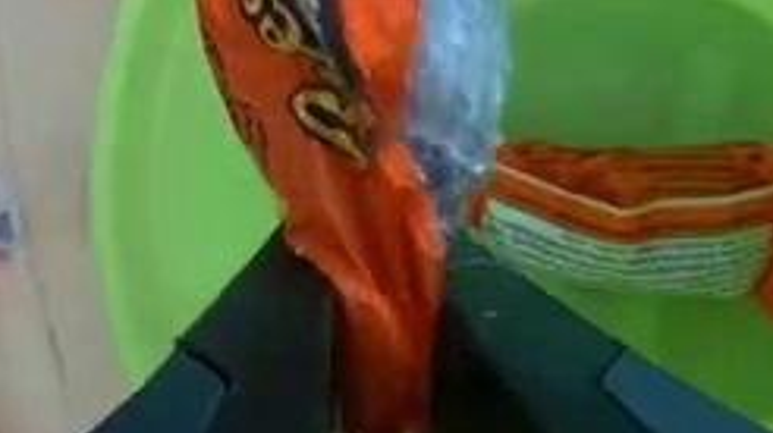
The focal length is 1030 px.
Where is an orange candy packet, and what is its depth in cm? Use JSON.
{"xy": [344, 14], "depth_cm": 8.2}
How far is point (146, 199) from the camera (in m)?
0.163
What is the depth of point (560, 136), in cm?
24.5
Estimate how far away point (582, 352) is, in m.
0.073
